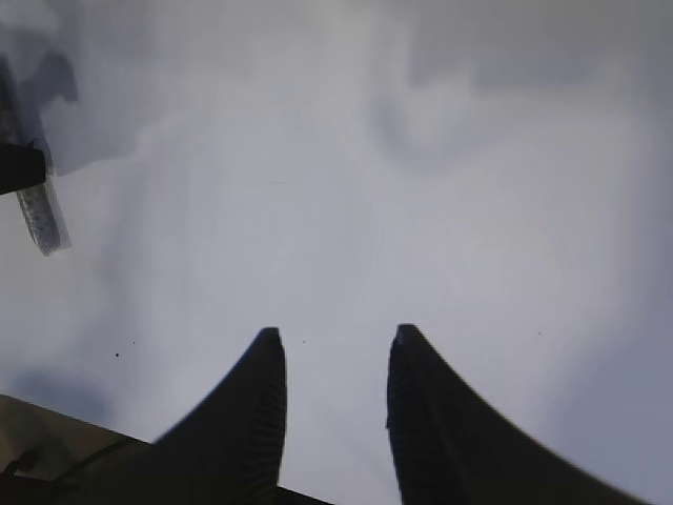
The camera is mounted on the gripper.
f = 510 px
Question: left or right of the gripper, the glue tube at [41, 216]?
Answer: Left, I think.

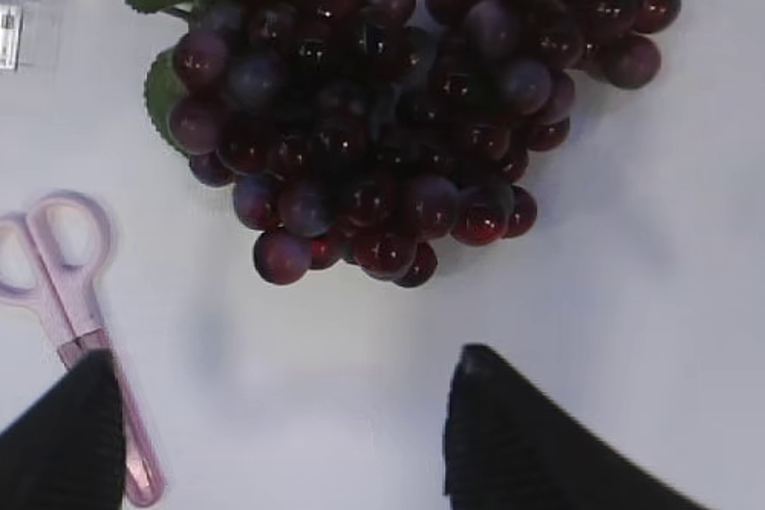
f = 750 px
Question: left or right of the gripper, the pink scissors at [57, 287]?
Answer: Left, I think.

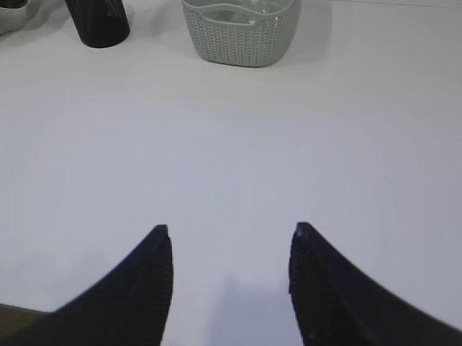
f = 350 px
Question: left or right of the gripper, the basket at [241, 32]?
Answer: Right, I think.

